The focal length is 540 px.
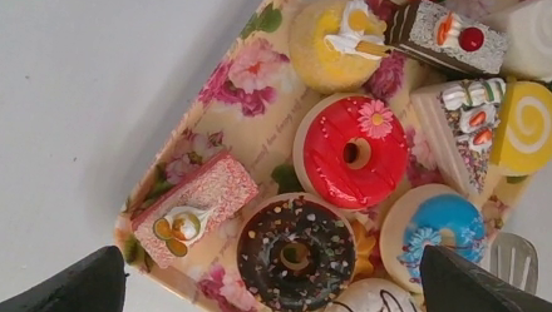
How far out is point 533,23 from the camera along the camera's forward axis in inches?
12.97

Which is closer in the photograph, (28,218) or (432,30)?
(28,218)

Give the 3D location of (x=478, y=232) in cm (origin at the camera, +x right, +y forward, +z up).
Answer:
(12.6, 33.2, -4.8)

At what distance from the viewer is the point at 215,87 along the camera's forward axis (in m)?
0.307

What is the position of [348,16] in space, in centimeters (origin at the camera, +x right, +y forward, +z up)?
(3.9, 29.4, 7.4)

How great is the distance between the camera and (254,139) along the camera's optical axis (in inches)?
12.50

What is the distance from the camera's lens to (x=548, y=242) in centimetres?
39.2

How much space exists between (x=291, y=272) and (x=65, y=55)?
16.8 cm

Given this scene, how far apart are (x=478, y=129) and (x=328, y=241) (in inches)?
4.57

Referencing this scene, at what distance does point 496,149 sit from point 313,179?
0.393ft

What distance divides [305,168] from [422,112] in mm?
88

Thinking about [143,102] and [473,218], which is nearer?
[143,102]

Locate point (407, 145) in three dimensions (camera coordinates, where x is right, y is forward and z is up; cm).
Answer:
(7.6, 31.4, 0.5)

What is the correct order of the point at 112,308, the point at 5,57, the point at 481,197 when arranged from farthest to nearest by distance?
the point at 481,197 > the point at 5,57 > the point at 112,308

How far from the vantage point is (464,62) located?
1.026 ft

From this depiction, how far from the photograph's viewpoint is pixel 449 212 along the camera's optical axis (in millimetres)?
323

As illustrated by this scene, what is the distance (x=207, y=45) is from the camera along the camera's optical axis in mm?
310

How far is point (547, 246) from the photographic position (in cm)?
39.2

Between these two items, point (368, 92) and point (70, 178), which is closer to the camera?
point (70, 178)

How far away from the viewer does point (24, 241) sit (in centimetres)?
28.7

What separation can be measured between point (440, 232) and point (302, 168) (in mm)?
94

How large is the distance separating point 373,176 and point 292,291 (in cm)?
8.0

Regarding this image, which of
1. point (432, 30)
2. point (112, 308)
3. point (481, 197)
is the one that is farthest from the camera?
point (481, 197)
